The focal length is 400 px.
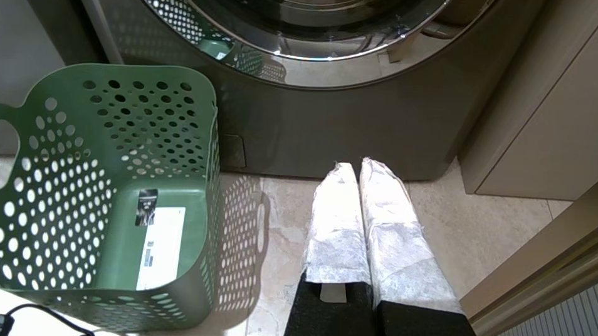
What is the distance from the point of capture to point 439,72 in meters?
0.652

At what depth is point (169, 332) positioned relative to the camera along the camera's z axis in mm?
727

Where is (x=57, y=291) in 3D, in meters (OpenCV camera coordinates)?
(-0.291, 0.151, 0.501)

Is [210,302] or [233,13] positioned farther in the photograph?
[210,302]

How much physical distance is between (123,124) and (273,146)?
0.278 m

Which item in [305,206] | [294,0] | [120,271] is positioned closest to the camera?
[294,0]

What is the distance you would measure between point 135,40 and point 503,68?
0.591m

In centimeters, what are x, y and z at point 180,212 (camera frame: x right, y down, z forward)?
(-24.5, 9.3, 86.1)

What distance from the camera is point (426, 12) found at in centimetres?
56.3

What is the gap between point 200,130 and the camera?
77.5 centimetres

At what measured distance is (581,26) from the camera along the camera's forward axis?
56.0cm

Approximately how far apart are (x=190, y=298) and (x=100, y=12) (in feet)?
1.456

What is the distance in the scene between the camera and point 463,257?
0.824 meters

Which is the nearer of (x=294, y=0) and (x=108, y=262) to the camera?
(x=294, y=0)

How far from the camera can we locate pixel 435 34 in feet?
1.916

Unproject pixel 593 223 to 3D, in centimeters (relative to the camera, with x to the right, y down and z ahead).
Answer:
(29.8, 5.6, 38.8)

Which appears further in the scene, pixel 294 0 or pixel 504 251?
pixel 504 251

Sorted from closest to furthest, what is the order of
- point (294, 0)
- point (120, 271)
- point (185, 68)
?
point (294, 0) → point (185, 68) → point (120, 271)

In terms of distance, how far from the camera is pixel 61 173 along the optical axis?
689 mm

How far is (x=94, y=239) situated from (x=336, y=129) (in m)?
0.495

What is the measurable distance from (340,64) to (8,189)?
1.627ft

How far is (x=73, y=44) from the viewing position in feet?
2.316

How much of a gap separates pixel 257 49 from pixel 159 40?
0.155 m
